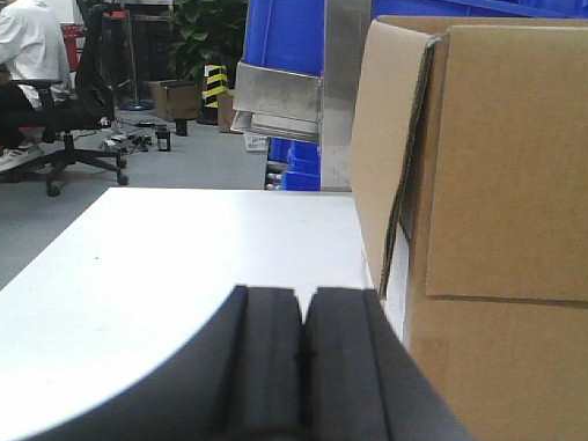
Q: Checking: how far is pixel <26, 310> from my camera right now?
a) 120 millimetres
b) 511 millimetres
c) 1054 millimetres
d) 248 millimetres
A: b
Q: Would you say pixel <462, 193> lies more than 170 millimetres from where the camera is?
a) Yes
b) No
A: a
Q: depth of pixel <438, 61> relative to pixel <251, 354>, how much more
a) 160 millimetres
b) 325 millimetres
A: a
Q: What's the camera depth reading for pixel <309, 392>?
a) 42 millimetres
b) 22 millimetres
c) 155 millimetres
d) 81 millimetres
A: d
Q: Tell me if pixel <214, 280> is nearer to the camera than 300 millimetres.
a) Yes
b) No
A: b
